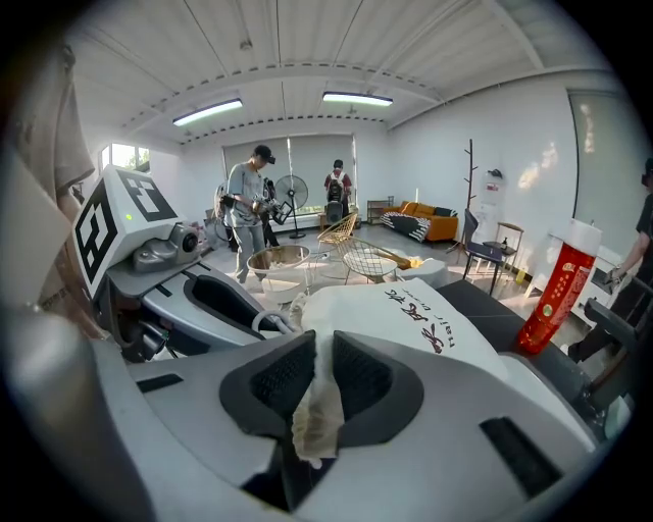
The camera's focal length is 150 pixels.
Input: Estimate how far the surface at (218,226) lies from the surface at (321,191) in the physical scene. Report lengths in m.
Output: 2.72 m.
Input: In this image, is the surface at (327,166) over 5 m away from the camera? Answer yes or no.
Output: No.
Input: The surface at (316,142) is how far from the camera, in m?
Output: 3.43 m.
Input: distance from the surface at (316,142) to the surface at (448,243), in m?
Output: 3.85 m.
Input: How far does the surface at (321,191) lie from the point of view of this shot, in m?
Output: 3.94 m.
Input: From the surface at (297,282), how far is the surface at (369,155), in m?
Output: 4.00 m.
